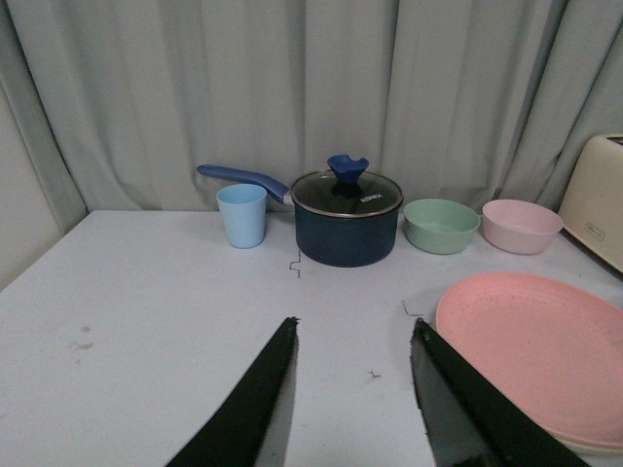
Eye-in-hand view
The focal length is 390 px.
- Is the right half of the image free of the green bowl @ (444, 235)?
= no
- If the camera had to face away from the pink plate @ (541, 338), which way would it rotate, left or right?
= left
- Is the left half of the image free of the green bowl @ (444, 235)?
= yes
